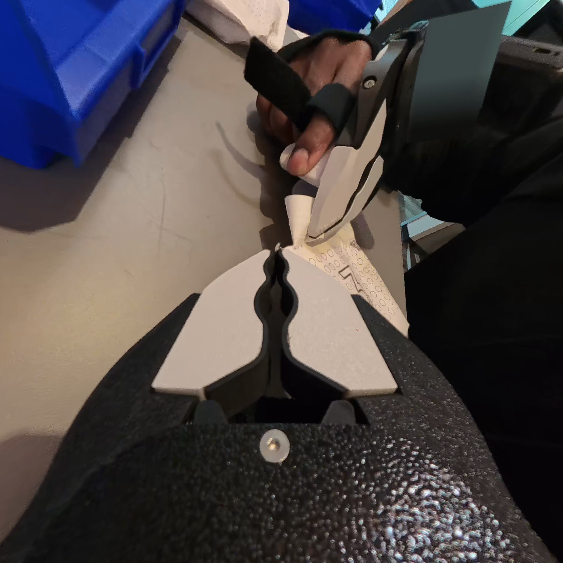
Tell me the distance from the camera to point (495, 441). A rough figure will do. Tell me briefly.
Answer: Roughly 19 cm.
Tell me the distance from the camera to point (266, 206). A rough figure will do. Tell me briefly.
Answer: Roughly 20 cm.
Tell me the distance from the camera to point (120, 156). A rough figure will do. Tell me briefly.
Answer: Roughly 14 cm.
